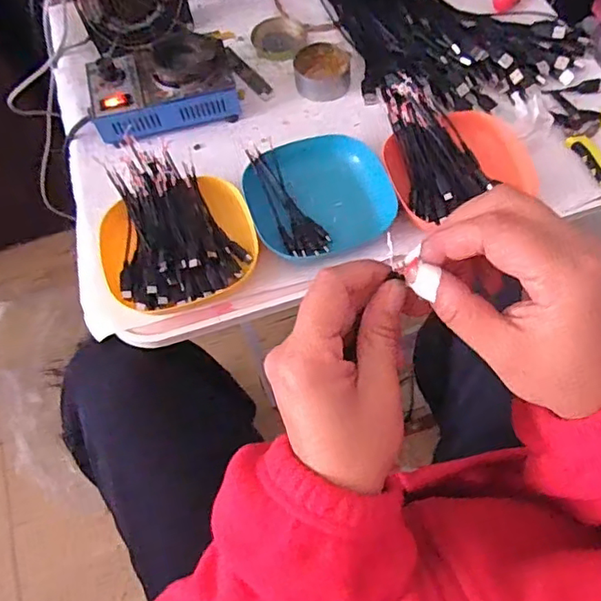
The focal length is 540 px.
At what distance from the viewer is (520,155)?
0.538 m

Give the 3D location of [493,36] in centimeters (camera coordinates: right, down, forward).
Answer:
(21.8, -29.4, 62.0)

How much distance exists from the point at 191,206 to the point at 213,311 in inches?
4.14

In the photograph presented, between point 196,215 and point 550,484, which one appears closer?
point 550,484

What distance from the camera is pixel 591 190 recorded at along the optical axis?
1.768 feet

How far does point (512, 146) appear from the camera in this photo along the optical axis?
543 millimetres

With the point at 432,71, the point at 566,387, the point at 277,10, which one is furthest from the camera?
the point at 277,10

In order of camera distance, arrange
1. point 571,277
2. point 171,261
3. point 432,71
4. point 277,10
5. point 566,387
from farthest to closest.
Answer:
point 277,10 → point 432,71 → point 171,261 → point 566,387 → point 571,277

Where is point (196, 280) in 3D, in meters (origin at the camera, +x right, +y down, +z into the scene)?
(-0.091, -0.016, 0.502)

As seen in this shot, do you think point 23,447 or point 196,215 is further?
point 23,447

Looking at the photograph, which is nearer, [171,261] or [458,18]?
[171,261]

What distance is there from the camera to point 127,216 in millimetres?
538

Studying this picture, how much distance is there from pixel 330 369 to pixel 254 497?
3.00 inches

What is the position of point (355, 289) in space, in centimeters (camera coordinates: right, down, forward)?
(2.7, -0.5, 26.3)

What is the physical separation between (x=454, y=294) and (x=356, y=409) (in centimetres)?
7.1

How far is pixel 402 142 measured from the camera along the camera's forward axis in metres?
0.545

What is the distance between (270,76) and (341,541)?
22.17 inches

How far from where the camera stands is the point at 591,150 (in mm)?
550

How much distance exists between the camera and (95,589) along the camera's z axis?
3.019 feet

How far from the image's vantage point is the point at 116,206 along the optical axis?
542 mm

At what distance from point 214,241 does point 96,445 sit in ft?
0.697

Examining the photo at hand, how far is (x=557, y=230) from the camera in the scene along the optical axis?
0.231 m

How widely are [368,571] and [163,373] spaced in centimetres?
35.2
